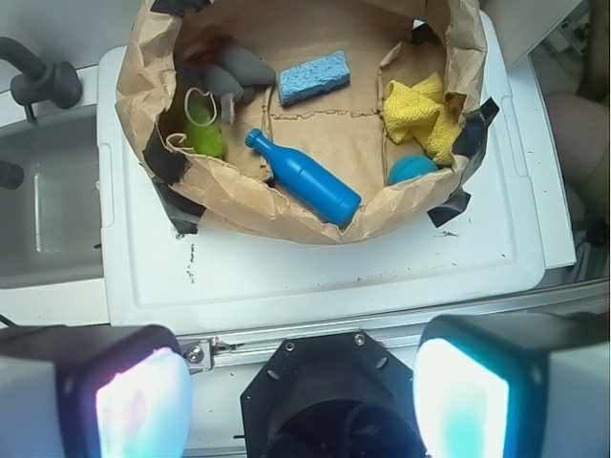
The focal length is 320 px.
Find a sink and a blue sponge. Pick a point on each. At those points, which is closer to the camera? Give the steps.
Sink: at (47, 204), depth ≈ 31.6 cm
Blue sponge: at (313, 79), depth ≈ 27.8 cm
Comparison: 27.8 < 31.6
Closer: blue sponge
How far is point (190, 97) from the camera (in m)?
0.250
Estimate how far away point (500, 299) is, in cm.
28.0
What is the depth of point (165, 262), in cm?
29.4
